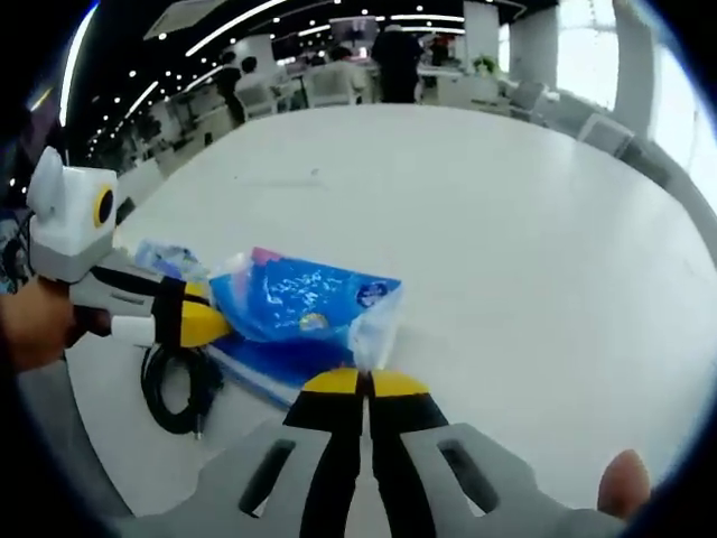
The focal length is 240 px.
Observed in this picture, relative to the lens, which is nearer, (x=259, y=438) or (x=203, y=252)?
(x=259, y=438)

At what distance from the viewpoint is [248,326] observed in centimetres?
14.2

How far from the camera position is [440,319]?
7.20 inches

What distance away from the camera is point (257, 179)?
0.402 meters

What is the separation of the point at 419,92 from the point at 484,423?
115.84 inches

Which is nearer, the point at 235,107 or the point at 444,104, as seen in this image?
the point at 444,104

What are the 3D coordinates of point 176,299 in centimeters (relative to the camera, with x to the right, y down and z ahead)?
(-12.7, 2.4, 12.4)

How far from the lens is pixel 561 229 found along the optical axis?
23.1 centimetres

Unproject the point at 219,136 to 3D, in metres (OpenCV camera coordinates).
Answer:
(-2.867, -2.563, 3.582)

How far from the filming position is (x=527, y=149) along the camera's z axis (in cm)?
39.9

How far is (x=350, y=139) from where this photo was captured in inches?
18.68

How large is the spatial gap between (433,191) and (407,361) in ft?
0.751

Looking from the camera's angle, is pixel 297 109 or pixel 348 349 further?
pixel 297 109

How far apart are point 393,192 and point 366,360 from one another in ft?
0.810

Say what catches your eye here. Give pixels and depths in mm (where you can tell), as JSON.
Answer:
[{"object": "held pack", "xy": [303, 297], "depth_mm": 155}, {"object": "coiled black cable", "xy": [174, 387]}]

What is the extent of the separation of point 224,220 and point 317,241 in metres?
0.185

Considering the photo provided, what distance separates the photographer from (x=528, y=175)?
32.1cm

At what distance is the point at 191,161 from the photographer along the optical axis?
0.675m
